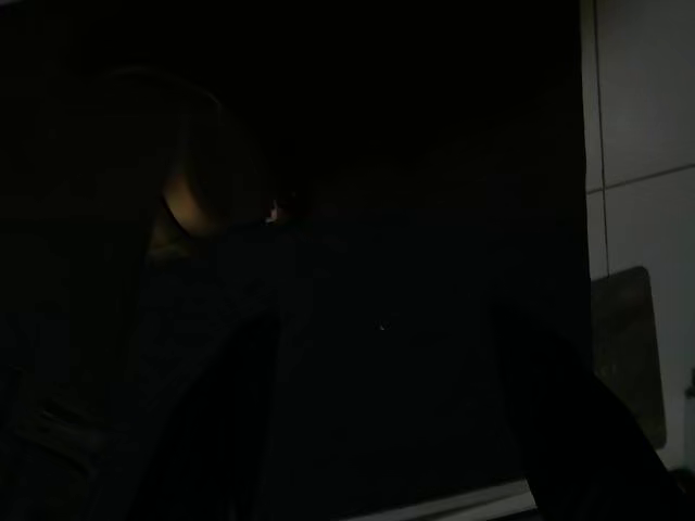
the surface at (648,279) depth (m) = 0.652
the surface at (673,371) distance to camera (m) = 0.722
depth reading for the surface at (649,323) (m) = 0.682
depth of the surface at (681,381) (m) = 0.730
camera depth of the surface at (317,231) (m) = 0.532
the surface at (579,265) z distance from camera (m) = 0.605
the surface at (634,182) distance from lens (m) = 0.596
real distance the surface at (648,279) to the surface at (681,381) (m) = 0.221
